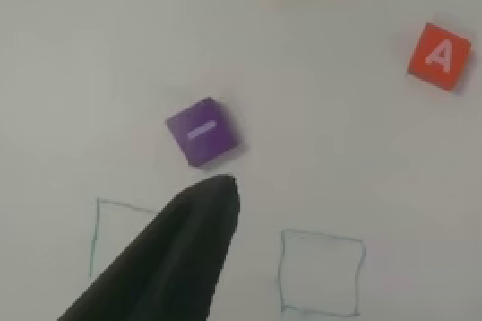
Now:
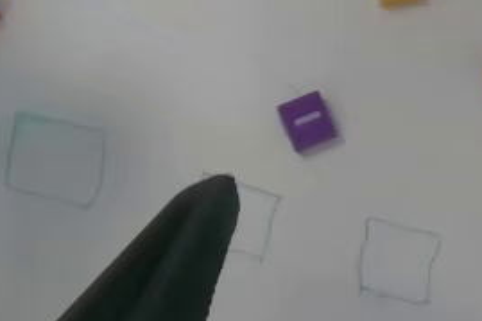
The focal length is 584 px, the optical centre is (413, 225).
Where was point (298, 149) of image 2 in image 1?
[196, 163]
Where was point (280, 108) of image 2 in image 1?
[169, 121]
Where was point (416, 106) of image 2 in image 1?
[324, 101]
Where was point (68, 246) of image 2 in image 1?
out of view
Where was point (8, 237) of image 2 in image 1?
out of view
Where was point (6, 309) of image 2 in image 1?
out of view
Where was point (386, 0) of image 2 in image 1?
out of view
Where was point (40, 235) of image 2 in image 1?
out of view
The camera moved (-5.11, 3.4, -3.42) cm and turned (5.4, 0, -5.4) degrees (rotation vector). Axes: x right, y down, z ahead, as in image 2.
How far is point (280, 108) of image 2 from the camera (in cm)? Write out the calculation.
Match in image 1: (169, 121)
Lens distortion: small
Without the rotation = (169, 121) rotated by (-5.4, 0, 5.4) degrees = (181, 155)
Disparity in x = 181 - 280 = -99 px
Pixels from centre = 181 - 413 = -232 px
Depth = (focal length * move right - pixels from centre * move ahead) / disparity = (584 * (-5.11) - (-232) * (-3.42)) / (-99) = (-2984.24 - 793.44) / (-99) = -3777.68 / (-99) = 38.2 cm
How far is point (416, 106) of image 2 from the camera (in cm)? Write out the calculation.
Match in image 1: (324, 101)
Lens distortion: small
Without the rotation = (324, 101) rotated by (-5.4, 0, 5.4) degrees = (335, 150)
Disparity in x = 335 - 416 = -81 px
Pixels from centre = 335 - 413 = -78 px
Depth = (focal length * move right - pixels from centre * move ahead) / disparity = (584 * (-5.11) - (-78) * (-3.42)) / (-81) = (-2984.24 - 266.76) / (-81) = -3251 / (-81) = 40.1 cm
